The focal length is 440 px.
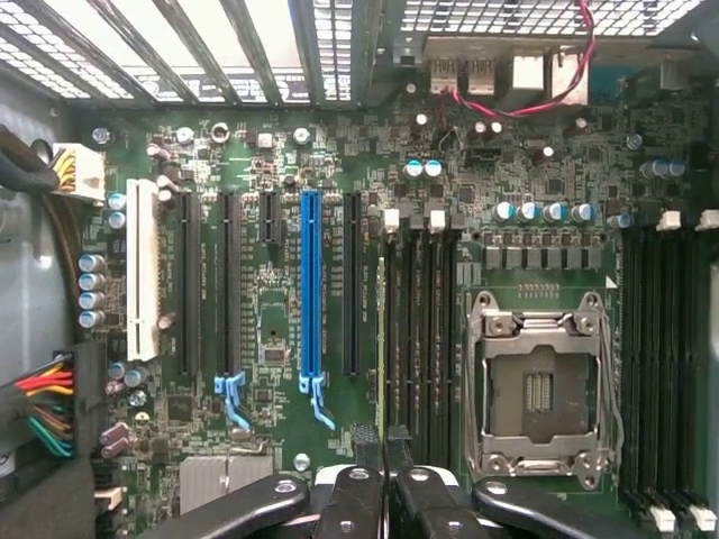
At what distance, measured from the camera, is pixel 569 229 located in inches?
8.94

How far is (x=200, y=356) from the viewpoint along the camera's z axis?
22.3 centimetres

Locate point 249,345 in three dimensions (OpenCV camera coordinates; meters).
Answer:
(-0.055, 0.036, 0.224)

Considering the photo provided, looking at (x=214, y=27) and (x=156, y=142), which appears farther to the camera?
(x=156, y=142)

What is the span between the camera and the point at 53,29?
149 mm

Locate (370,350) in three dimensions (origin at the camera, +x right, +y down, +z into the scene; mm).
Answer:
(6, 39, 225)

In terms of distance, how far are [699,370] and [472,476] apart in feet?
0.431

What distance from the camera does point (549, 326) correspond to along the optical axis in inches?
8.74

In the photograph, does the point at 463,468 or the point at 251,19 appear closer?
the point at 251,19

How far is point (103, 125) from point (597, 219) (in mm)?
256

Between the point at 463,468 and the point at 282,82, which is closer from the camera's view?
the point at 282,82

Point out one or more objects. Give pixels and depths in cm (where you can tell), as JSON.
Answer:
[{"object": "red wire", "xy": [531, 109]}, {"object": "processor socket", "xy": [540, 389], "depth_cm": 22.6}]

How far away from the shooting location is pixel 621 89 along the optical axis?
0.224 m

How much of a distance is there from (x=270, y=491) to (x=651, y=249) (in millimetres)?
223

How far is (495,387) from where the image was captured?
225 mm

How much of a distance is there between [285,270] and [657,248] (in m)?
0.191

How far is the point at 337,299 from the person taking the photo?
225 mm

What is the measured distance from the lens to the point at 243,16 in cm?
14.2
